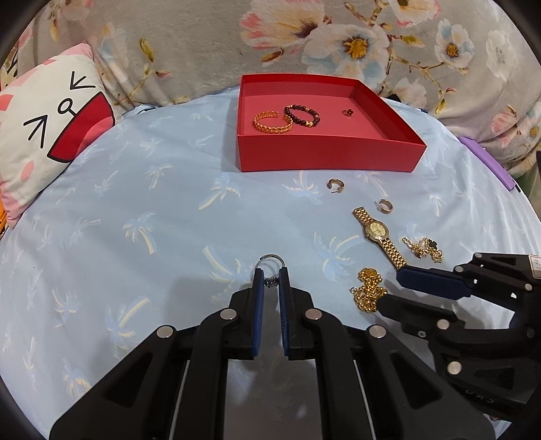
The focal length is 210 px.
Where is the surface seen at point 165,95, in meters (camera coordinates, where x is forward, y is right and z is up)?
(0.400, -0.262, 0.308)

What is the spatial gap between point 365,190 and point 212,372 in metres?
0.219

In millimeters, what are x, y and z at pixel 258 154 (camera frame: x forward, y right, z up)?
(209, -13, 68)

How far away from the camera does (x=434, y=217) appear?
0.187 metres

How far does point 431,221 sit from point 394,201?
5.3cm

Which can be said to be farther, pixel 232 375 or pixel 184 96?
pixel 184 96

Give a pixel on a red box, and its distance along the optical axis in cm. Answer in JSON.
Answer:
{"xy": [331, 156], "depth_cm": 21.6}

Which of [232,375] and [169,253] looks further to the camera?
[169,253]

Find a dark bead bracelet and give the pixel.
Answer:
[302,115]

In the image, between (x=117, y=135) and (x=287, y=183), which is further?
(x=117, y=135)

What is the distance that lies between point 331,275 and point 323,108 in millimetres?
315

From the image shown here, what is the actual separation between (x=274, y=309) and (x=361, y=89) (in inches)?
16.71

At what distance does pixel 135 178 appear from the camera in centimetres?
22.1

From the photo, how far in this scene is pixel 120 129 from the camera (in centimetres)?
30.0

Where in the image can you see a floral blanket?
(338, 37)

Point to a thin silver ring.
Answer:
(271,260)

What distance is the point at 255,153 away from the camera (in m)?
0.208

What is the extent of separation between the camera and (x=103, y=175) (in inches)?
9.08

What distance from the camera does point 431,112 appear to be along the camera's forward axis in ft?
1.408

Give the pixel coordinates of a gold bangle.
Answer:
(272,122)

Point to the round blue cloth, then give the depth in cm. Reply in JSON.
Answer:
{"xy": [135, 203], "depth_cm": 19.0}

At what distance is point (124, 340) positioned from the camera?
99mm

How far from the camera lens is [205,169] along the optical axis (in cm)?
23.0
